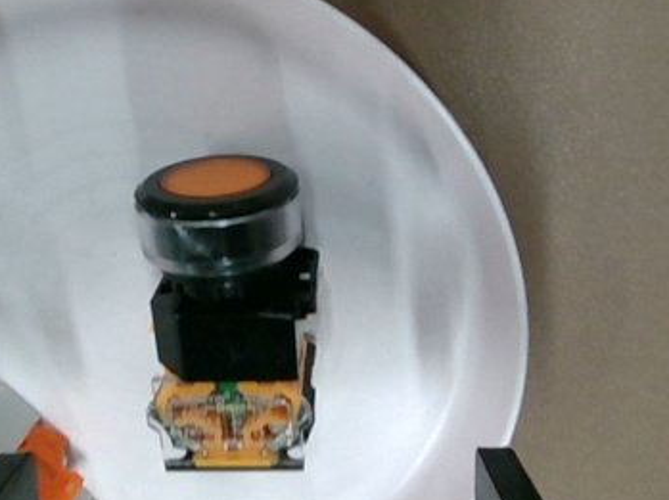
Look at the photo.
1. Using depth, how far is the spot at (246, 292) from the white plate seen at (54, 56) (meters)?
0.068 m
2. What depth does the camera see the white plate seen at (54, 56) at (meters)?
0.160 m
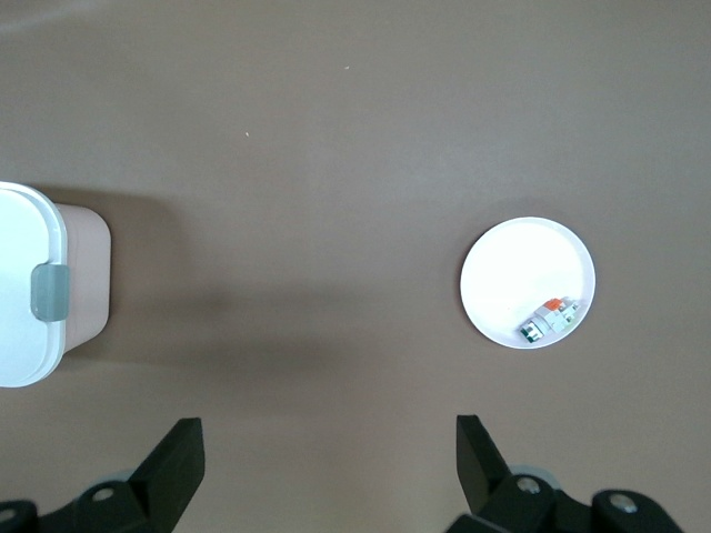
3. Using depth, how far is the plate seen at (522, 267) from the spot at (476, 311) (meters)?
0.090 m
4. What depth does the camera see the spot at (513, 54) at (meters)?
0.580 m
